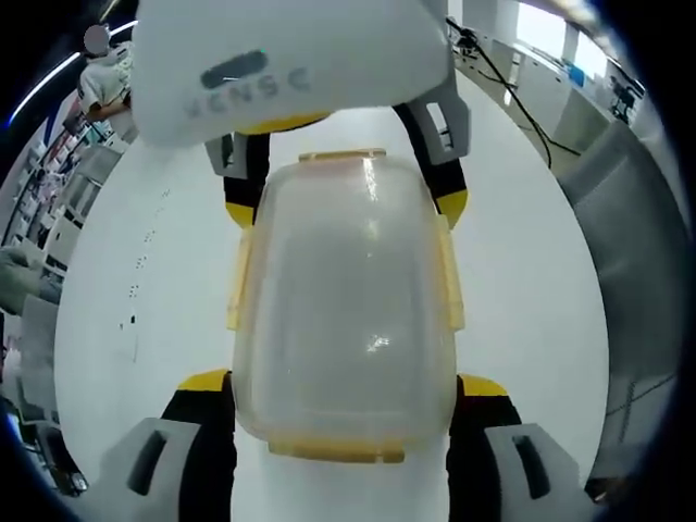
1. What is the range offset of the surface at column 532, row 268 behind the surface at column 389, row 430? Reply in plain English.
From the camera, the surface at column 532, row 268 is more distant than the surface at column 389, row 430 by 8.3 centimetres.
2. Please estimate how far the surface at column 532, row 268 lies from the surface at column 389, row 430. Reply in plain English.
The real-world distance between the surface at column 532, row 268 and the surface at column 389, row 430 is approximately 19.6 centimetres.
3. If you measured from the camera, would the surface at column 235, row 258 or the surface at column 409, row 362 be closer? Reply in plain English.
Comparing how far the surface at column 235, row 258 and the surface at column 409, row 362 are from the camera, the nearer is the surface at column 409, row 362.
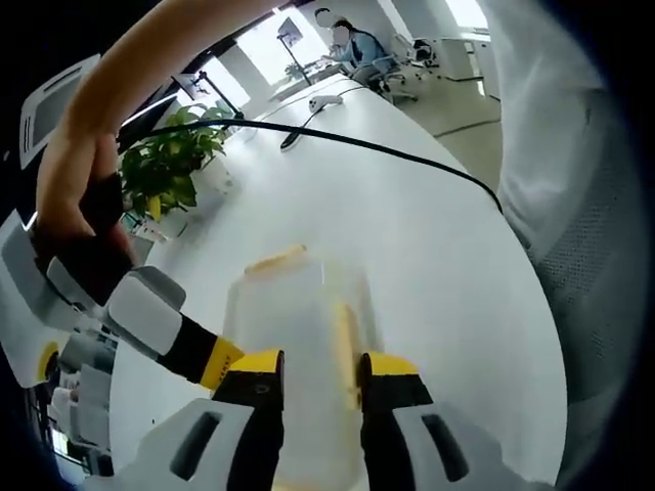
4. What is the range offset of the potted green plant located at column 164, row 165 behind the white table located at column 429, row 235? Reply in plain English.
From the camera, the potted green plant located at column 164, row 165 is more distant than the white table located at column 429, row 235 by 18.2 centimetres.
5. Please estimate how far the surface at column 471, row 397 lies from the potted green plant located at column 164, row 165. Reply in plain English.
The real-world distance between the surface at column 471, row 397 and the potted green plant located at column 164, row 165 is approximately 65.4 centimetres.
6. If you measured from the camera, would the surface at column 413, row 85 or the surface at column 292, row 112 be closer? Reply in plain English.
Comparing how far the surface at column 413, row 85 and the surface at column 292, row 112 are from the camera, the nearer is the surface at column 292, row 112.
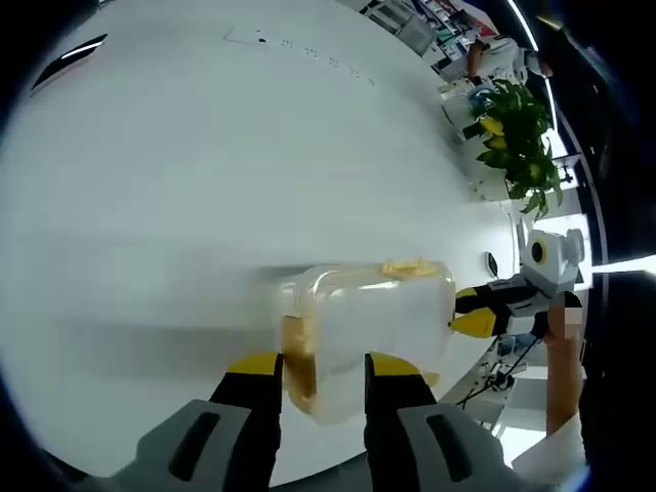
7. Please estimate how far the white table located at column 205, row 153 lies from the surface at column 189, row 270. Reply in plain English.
The real-world distance between the white table located at column 205, row 153 and the surface at column 189, row 270 is approximately 9.9 centimetres.
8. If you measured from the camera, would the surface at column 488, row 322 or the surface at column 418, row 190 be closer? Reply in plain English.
Comparing how far the surface at column 488, row 322 and the surface at column 418, row 190 are from the camera, the nearer is the surface at column 488, row 322.
